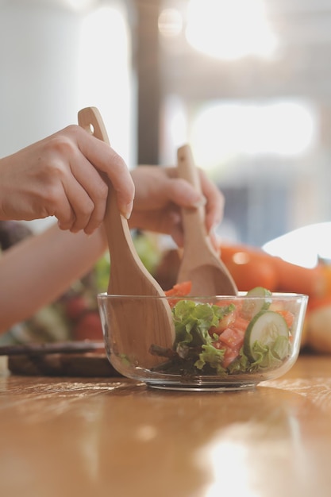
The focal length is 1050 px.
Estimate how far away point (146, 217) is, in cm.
144.9
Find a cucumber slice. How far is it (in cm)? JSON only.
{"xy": [264, 331], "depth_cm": 107.1}
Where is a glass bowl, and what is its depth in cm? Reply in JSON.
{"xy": [205, 340], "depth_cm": 104.2}
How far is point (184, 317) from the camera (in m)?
1.060
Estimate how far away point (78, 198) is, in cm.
109.0
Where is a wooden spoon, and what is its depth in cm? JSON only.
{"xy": [130, 279], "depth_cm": 111.5}
